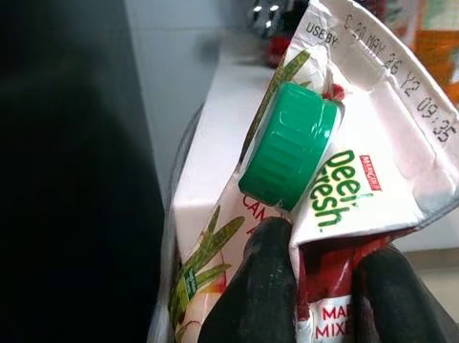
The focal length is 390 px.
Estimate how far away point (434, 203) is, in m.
0.072
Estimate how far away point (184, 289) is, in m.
0.128
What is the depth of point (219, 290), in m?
0.118
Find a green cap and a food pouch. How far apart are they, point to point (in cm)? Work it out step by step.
Green cap: at (300, 121), depth ≈ 8.5 cm
Food pouch: at (395, 159), depth ≈ 8.2 cm
Gap in the image plane ≈ 2.2 cm
Depth gap = 8.5 - 8.2 = 0.3 cm
Total distance = sqrt(gap in the image plane^2 + depth gap^2) = sqrt(2.2^2 + 0.3^2) = 2.2 cm
